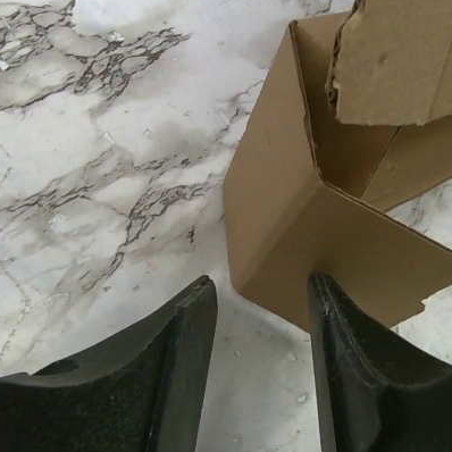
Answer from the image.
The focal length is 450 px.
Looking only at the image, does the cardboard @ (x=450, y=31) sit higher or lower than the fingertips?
Higher

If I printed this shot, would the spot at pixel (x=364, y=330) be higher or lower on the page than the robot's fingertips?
Lower

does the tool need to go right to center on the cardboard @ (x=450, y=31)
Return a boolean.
True

